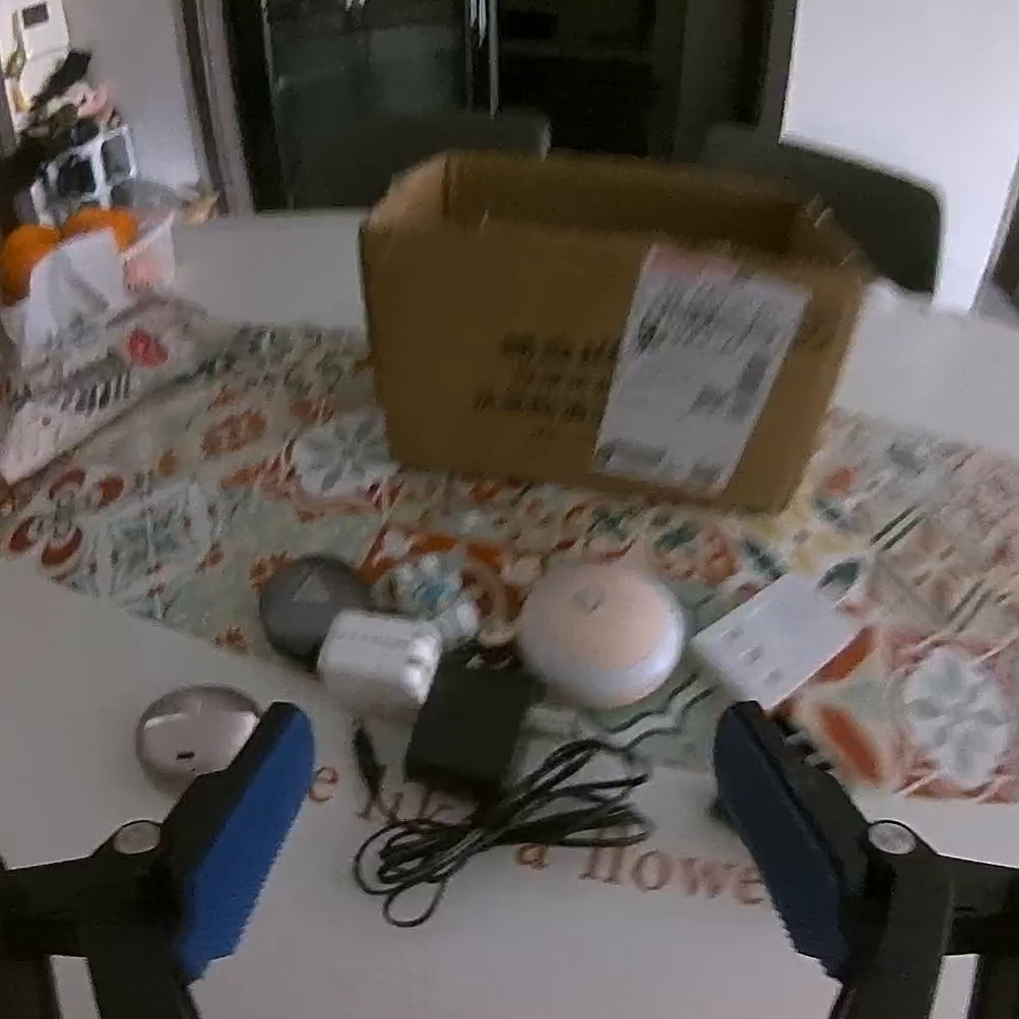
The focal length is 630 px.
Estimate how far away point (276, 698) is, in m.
0.272
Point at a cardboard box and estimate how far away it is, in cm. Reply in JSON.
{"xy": [606, 344], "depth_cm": 28.1}
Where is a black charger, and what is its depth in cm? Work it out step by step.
Location: (469, 724)
Edge pixels: (424, 704), (524, 735)
Size in pixels = sqrt((524 - 424)^2 + (735 - 704)^2) = 105 px
Physical size ≈ 4.1 cm
Depth = focal length * physical size / size in pixels = 630 * 4.1 / 105 = 24.6 cm
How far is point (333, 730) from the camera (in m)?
0.262
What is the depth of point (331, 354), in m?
0.465
